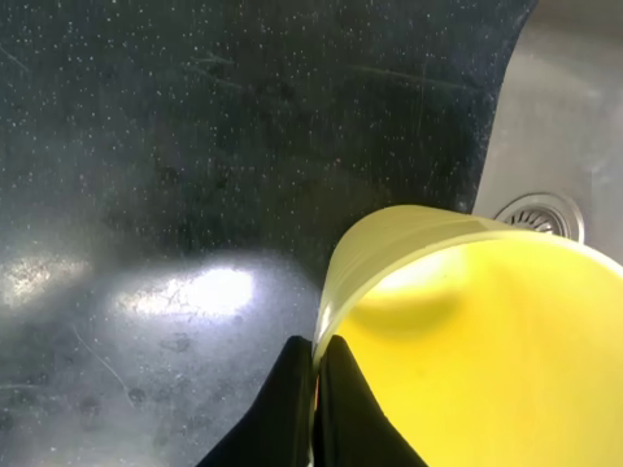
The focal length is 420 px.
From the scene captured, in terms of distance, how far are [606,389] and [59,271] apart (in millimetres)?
165

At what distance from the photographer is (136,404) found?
15.7cm

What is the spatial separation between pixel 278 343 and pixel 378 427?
108 mm

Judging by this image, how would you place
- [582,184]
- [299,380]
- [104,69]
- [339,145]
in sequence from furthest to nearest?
[582,184], [339,145], [104,69], [299,380]

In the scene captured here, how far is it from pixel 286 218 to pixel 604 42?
0.475ft

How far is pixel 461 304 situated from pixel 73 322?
0.140 metres

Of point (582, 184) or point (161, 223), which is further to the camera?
point (582, 184)

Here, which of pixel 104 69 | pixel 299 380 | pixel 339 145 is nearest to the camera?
pixel 299 380

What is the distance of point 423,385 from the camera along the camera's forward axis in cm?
14.0

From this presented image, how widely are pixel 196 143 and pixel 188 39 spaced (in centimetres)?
3.3

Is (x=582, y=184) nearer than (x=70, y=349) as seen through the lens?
No

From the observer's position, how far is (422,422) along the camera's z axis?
12.9 cm

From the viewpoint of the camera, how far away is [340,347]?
90mm

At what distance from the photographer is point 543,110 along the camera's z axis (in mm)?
173

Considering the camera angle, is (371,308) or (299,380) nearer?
(299,380)

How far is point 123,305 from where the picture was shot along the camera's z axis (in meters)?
0.147

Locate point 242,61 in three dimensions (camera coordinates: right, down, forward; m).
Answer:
(-0.023, -0.057, 0.139)

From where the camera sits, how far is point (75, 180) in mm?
133

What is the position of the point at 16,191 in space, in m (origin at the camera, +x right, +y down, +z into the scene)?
(-0.095, -0.013, 0.129)

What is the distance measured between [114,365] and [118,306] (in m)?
0.023

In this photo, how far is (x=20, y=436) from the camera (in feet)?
0.485

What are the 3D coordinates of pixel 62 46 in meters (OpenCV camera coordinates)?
(-0.076, -0.057, 0.124)

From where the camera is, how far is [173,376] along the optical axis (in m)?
0.158
